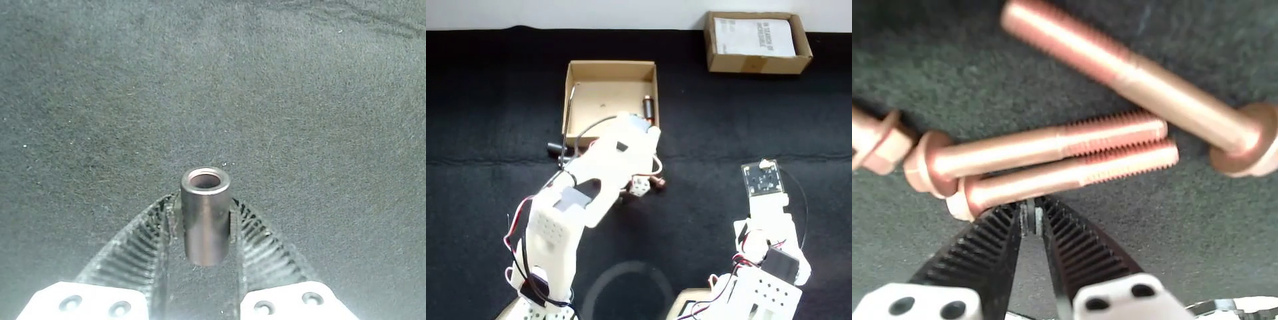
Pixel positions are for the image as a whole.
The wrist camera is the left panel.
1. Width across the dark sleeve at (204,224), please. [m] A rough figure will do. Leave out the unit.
0.02
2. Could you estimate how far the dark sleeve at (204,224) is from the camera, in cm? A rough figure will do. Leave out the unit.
11
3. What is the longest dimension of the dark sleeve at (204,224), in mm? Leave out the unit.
40
